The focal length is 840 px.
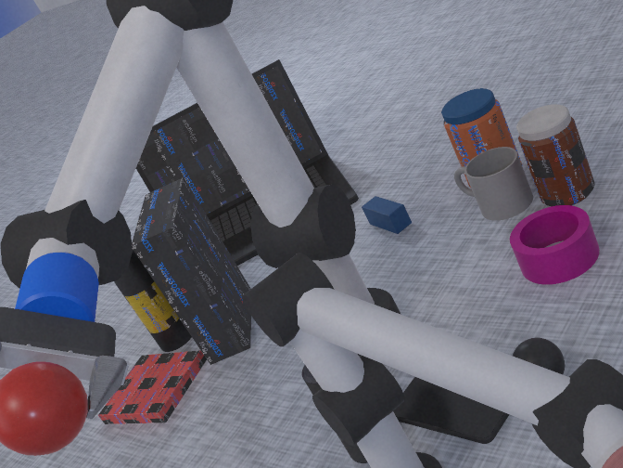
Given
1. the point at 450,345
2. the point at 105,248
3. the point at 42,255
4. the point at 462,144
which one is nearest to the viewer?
the point at 450,345

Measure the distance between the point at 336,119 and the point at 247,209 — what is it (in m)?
0.340

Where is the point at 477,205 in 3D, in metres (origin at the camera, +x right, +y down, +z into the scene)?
(0.253, -0.043, 1.276)

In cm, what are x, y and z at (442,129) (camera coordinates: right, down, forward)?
(24.2, -19.2, 154.7)

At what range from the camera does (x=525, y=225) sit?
1090mm

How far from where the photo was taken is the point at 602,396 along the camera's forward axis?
62.9 cm

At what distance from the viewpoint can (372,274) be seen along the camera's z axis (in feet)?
4.101

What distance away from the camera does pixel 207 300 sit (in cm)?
118.9

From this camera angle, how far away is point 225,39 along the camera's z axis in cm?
91.6

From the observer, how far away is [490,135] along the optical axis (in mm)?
1239

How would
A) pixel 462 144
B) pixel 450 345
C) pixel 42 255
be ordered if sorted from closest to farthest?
pixel 450 345 < pixel 42 255 < pixel 462 144

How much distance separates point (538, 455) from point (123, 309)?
887 millimetres

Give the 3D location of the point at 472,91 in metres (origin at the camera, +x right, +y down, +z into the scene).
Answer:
(0.246, -0.218, 1.281)

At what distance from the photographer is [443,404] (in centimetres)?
94.6

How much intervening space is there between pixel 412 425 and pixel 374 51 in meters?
1.308

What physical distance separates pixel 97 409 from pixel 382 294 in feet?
1.680

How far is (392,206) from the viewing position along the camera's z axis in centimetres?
131.1

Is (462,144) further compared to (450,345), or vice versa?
(462,144)

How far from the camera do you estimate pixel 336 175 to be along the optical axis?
156.0 centimetres

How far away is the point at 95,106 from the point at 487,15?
1.290 m

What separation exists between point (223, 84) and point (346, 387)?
1.191ft
